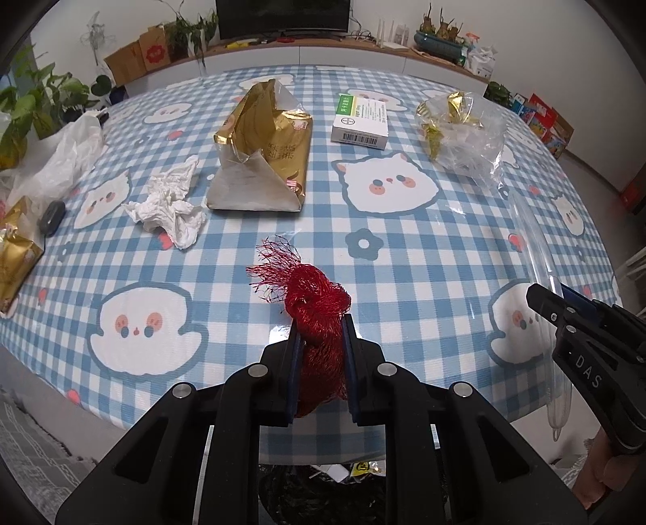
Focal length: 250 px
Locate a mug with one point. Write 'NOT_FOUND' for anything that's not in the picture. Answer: NOT_FOUND
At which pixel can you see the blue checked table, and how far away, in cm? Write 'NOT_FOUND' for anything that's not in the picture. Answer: 424,259, 18.8 centimetres
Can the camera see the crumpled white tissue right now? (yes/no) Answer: yes
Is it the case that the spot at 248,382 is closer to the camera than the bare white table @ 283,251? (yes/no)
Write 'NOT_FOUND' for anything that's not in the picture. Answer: NOT_FOUND
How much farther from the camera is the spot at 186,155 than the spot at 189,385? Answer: 17.3 centimetres, approximately.
